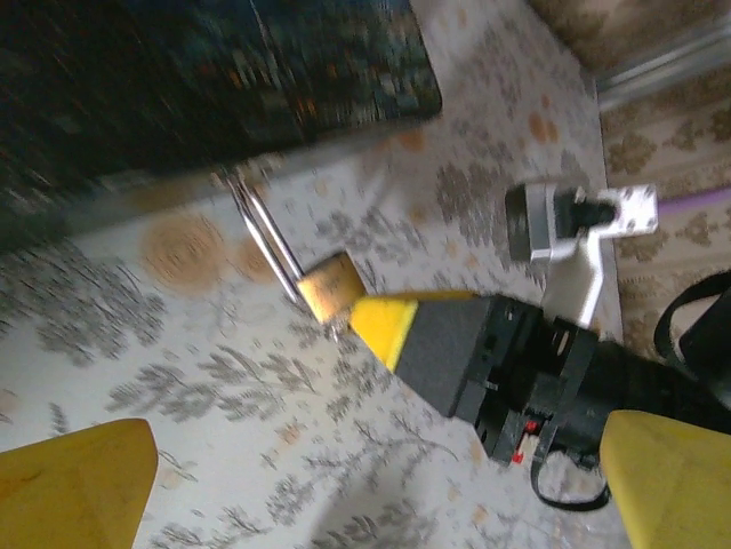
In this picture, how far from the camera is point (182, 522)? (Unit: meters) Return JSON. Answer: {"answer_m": 0.199}
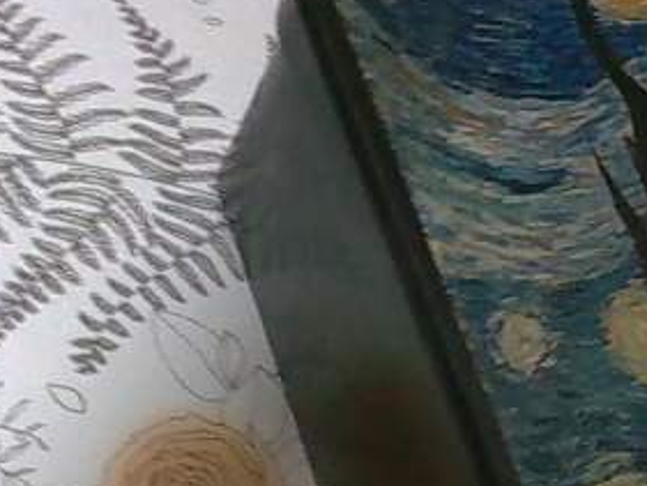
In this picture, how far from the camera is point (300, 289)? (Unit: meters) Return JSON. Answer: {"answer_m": 0.180}
